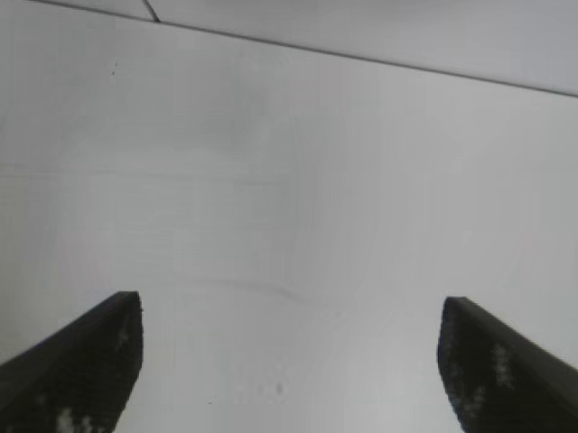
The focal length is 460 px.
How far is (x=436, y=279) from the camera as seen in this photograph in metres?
0.319

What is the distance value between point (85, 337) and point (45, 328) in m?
0.255

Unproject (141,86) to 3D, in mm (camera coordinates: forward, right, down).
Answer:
(317, -102, -82)

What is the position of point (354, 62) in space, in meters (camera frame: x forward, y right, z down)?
(0.323, 0.043, -0.100)

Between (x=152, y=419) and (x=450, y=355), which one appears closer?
(x=450, y=355)

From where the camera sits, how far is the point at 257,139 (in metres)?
0.318

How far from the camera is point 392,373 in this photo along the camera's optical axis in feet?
1.038

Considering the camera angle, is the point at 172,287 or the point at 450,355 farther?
the point at 172,287

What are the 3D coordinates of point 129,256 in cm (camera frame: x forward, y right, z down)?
(31.2, -10.9, 3.4)

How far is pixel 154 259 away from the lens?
0.313 meters

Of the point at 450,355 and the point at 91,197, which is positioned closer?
the point at 450,355

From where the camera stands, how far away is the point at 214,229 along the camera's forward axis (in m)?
0.315

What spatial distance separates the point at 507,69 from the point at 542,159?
67mm

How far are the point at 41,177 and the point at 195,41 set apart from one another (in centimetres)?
13.8

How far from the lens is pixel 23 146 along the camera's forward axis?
1.025 feet

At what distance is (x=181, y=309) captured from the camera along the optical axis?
312 mm

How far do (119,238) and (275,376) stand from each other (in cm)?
14.0

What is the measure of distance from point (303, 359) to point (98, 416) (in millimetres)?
230

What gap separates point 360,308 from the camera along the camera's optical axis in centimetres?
31.7

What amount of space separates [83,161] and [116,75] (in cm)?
6.2

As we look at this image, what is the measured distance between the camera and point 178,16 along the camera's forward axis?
12.32 inches
